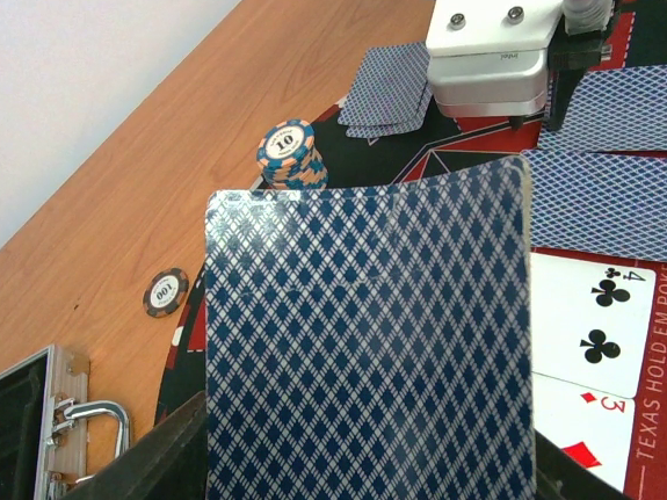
[request] Is distance camera to the point at <355, 324> smaller than 1.9 inches?
[reply] No
[request] Camera-wise, the point at <173, 396> or the point at <200, 106>, which is closer? Reply in plain English.
[reply] Closer: the point at <173, 396>
[request] What depth would a depth sensor at the camera report for the point at <272, 361>? Reply in plain English.
[reply] Roughly 3 inches from the viewpoint.
[request] Quick one: depth of the point at <243, 453>? Reply in plain English.
[reply] Approximately 3 inches.
[request] Kindly provide the distance between the point at <355, 324> and the point at <200, 106>. Reply in plain English.
[reply] Estimated: 17 inches.
[request] distance camera the point at <506, 19>
Reply in plain English.
[reply] 6 inches or so.
